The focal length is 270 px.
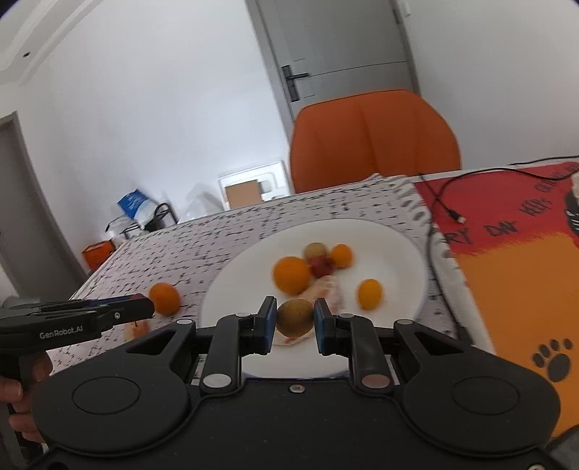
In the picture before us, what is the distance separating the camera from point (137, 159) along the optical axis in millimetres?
1770

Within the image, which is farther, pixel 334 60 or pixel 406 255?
pixel 334 60

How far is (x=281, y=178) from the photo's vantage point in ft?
5.738

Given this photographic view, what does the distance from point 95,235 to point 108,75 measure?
1.537m

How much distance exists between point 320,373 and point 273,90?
1660 millimetres

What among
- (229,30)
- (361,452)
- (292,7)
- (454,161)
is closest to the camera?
(361,452)

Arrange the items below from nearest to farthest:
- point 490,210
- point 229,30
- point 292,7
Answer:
point 490,210, point 292,7, point 229,30

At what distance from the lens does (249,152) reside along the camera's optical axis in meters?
1.708

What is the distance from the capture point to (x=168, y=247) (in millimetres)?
488

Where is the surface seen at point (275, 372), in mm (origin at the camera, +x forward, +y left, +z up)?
(170, 15, -92)

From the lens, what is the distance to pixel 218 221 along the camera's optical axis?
20.77 inches

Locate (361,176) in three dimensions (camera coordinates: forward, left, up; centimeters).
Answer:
(72.7, -17.9, 17.3)

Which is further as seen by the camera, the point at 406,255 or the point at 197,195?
the point at 197,195

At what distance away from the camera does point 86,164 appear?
178.3 cm

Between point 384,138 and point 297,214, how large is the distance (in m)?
0.446

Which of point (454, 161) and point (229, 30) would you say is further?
point (229, 30)

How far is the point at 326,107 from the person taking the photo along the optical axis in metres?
0.707

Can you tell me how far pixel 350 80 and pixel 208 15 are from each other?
1025 millimetres

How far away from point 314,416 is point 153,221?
211.1cm

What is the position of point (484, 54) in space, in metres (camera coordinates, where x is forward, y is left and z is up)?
(0.615, -0.667, 0.661)

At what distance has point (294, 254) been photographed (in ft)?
1.023

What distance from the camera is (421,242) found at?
0.943 feet

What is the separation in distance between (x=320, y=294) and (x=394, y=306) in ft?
0.216
